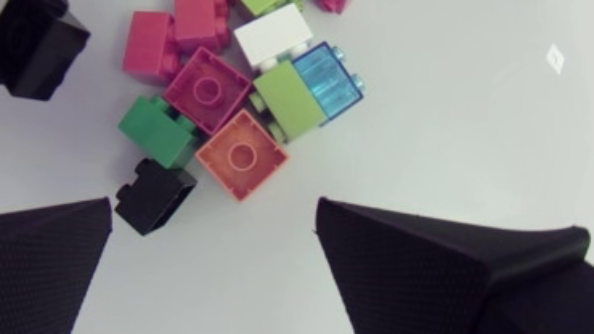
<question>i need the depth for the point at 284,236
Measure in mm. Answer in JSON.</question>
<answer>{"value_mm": 189}</answer>
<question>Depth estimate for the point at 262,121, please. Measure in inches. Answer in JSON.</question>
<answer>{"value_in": 7.1}</answer>
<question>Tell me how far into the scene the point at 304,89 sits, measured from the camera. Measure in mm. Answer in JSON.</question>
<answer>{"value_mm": 157}</answer>
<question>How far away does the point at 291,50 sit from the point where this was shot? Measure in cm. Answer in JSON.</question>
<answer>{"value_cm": 16.0}</answer>
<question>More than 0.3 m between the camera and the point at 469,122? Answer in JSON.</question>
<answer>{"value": false}</answer>
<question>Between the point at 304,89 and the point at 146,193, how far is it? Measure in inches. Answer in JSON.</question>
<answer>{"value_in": 3.3}</answer>
